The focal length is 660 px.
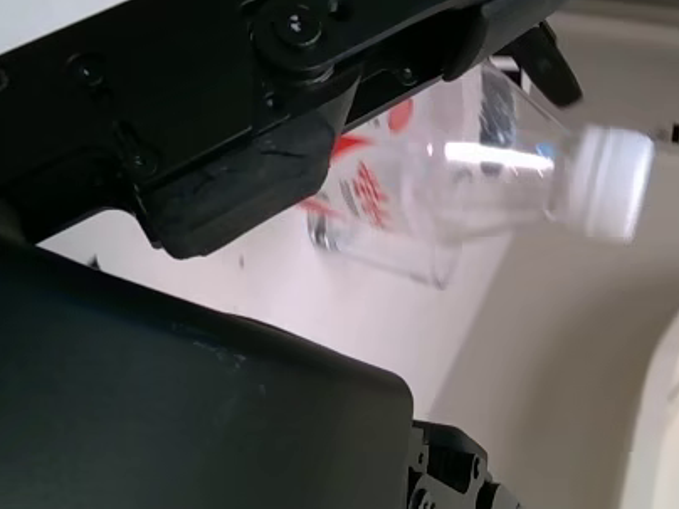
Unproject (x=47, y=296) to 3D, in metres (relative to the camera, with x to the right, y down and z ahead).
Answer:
(-0.025, 0.003, 0.057)

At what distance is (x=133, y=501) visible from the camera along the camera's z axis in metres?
0.062

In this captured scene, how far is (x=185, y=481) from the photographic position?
0.066 meters

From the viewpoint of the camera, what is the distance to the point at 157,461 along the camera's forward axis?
0.064m

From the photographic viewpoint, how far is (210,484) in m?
0.069

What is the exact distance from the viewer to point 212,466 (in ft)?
0.226

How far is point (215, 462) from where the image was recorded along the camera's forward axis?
69mm

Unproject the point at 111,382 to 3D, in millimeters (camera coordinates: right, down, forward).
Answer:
(-20, 11, 61)

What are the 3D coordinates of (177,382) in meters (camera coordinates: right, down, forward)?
(-0.016, 0.012, 0.066)

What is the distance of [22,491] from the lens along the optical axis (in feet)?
0.180

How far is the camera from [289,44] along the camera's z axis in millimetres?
76

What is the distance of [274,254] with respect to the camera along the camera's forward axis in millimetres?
364
